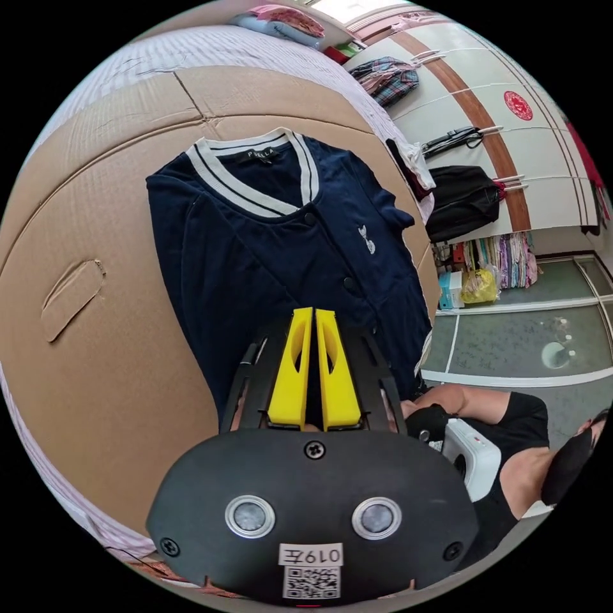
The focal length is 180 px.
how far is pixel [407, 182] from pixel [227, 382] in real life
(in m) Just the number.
1.183

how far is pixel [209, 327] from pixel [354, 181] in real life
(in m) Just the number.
0.520

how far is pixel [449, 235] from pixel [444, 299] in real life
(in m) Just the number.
1.007

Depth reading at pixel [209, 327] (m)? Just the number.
0.212

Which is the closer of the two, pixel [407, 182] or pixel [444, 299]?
pixel [407, 182]

